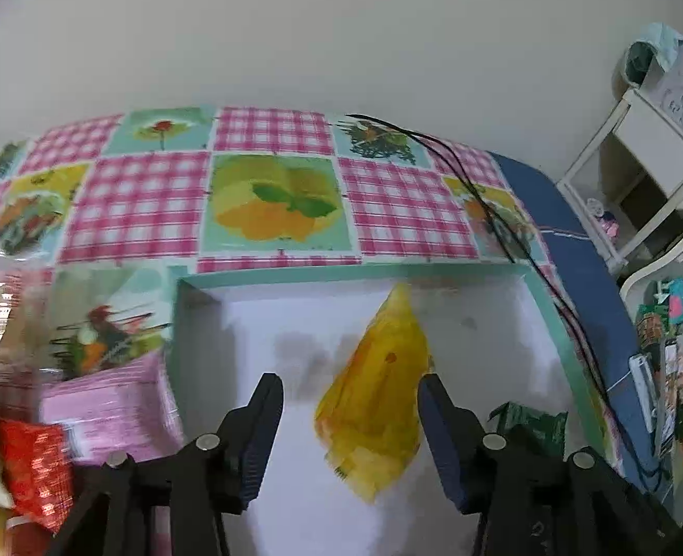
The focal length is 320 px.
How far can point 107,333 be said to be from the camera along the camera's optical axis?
163mm

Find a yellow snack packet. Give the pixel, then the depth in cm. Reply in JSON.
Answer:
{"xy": [376, 400], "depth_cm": 13.9}

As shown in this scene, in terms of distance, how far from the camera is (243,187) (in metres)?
0.25

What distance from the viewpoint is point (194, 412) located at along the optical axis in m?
0.15

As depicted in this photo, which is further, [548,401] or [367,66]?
[367,66]

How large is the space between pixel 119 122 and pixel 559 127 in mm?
660

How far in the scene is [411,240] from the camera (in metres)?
0.27

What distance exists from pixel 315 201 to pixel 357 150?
0.10 m

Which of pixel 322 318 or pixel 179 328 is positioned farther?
pixel 322 318

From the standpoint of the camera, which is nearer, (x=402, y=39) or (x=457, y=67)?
(x=402, y=39)

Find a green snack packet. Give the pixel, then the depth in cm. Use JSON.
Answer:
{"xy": [531, 423], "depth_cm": 17.0}

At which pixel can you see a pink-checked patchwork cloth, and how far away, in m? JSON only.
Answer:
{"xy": [272, 192], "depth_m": 0.256}

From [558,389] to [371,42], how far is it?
0.41 metres

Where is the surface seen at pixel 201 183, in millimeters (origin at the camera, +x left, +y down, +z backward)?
(117, -80, -243)

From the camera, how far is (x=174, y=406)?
12.5 centimetres

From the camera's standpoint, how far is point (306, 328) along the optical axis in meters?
0.20

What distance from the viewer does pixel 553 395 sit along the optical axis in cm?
22.0

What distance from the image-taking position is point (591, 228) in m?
0.47

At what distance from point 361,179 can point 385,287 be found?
0.401 ft

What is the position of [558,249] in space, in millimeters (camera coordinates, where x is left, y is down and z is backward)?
(-286, -43, -351)
